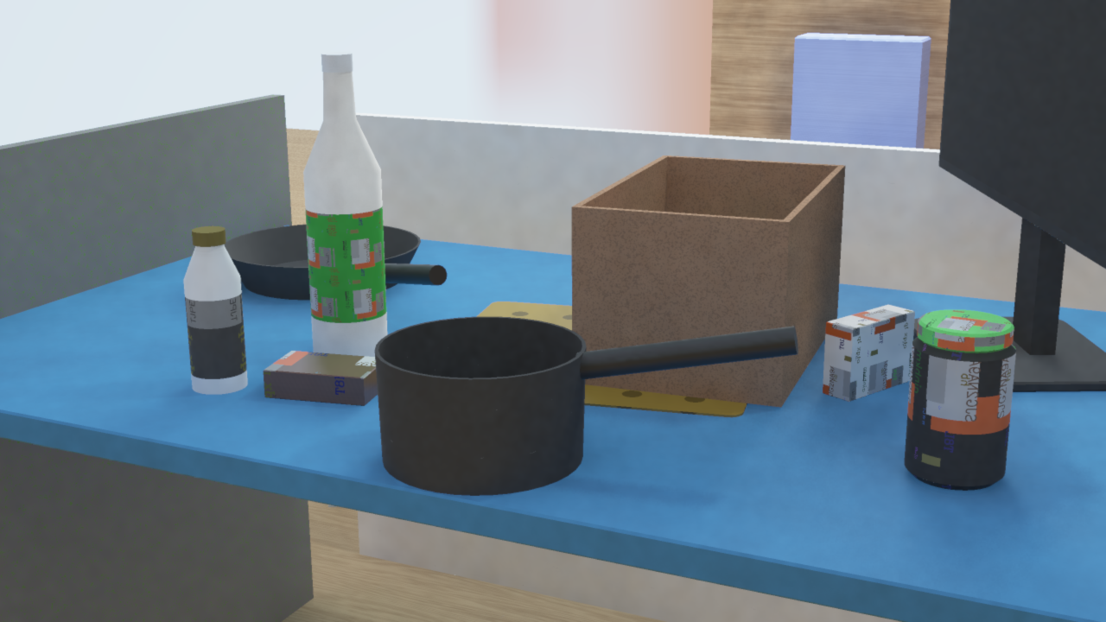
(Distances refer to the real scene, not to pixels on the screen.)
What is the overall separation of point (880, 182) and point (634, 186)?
50.5cm

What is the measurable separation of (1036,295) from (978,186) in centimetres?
18.4

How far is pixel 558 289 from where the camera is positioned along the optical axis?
65.09 inches

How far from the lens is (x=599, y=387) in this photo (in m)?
1.304

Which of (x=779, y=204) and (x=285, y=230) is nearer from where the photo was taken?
(x=779, y=204)

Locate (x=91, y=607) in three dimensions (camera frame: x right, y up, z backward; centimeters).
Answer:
(-57.5, -36.9, -173.0)

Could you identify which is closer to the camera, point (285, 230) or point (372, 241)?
point (372, 241)

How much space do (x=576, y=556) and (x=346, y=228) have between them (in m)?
0.945

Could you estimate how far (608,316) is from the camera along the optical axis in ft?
4.217

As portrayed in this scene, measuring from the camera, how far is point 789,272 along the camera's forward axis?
122.5 cm

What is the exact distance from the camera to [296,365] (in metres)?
1.290

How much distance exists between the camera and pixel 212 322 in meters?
1.278

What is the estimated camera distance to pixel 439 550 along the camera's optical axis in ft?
7.409

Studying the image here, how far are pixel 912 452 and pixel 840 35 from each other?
1.881 metres

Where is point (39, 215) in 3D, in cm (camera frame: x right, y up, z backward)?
(-58.4, 10.9, -158.0)

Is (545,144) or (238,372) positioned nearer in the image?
(238,372)

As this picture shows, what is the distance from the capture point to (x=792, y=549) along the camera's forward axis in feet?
3.198
